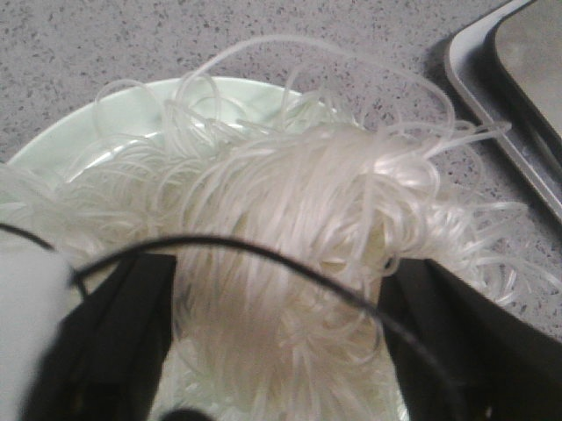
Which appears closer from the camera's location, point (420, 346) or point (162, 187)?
point (420, 346)

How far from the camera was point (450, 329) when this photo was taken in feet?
0.280

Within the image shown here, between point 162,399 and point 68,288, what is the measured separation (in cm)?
4.8

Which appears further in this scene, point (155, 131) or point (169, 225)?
point (155, 131)

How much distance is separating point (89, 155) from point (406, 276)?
132 millimetres

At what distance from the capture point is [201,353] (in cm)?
12.0

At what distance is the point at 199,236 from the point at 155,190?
5.3 centimetres

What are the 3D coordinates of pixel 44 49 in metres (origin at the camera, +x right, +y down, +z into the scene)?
(-0.104, -0.062, 0.190)

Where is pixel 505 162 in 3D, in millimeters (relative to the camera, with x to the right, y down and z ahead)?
(108, -14, 211)

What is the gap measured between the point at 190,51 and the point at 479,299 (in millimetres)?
167

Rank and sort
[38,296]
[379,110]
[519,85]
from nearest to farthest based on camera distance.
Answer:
[38,296] → [519,85] → [379,110]

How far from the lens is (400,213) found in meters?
0.126

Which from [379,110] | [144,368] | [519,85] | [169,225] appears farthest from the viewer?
[379,110]

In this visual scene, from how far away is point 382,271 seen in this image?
114mm

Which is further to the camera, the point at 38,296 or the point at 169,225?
the point at 169,225

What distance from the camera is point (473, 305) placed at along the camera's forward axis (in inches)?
3.32

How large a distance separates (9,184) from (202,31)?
0.358ft

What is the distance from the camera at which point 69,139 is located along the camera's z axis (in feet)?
0.543

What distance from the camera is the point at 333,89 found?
8.28 inches

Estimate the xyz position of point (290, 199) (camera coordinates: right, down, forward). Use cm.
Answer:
(0.2, 0.2, 12.0)

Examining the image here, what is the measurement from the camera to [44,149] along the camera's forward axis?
0.160 m

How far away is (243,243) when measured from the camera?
0.375 feet

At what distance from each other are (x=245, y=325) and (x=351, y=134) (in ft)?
0.207
